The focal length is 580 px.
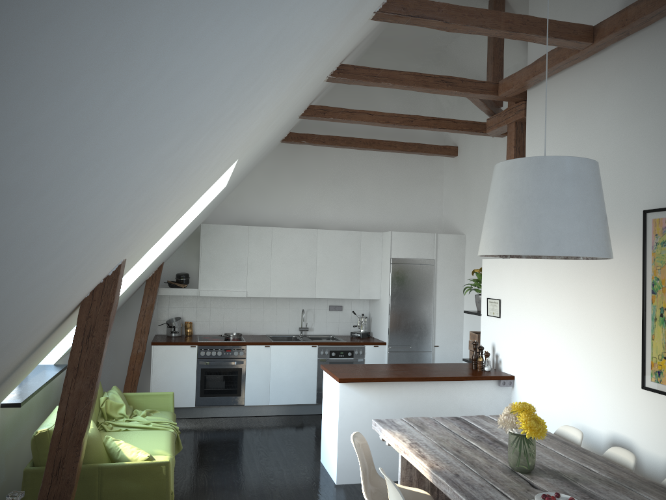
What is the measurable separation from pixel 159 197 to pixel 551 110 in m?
3.86

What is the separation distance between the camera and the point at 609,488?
2927mm

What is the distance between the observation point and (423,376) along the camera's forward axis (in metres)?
5.14

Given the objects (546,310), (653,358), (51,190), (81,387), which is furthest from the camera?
(546,310)

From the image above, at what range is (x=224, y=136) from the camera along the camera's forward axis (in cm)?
237

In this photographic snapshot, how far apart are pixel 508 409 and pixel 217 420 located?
4459mm

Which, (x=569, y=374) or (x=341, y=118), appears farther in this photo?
(x=341, y=118)

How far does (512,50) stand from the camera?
6.60m

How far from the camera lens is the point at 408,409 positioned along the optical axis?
5128 millimetres

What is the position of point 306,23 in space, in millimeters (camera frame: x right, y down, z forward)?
(-84, -721, 1836)

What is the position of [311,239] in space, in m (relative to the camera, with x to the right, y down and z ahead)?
(-0.28, -0.13, 7.57)

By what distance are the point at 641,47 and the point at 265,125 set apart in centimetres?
264

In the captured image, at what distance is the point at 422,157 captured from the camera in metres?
8.47

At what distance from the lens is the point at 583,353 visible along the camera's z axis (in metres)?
4.41

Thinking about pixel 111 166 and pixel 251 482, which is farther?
pixel 251 482

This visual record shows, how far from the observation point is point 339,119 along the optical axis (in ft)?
20.9

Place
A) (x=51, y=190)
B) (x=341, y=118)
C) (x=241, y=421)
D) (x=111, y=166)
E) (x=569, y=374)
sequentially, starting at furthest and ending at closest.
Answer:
(x=241, y=421) → (x=341, y=118) → (x=569, y=374) → (x=111, y=166) → (x=51, y=190)

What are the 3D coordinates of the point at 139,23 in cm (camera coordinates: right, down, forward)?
(-25, -29, 74)

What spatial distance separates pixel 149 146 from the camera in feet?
4.45

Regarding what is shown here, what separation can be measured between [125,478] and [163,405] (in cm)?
203

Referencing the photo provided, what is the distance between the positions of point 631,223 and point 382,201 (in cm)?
456

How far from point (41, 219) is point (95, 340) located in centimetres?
190

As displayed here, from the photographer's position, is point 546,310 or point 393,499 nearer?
point 393,499
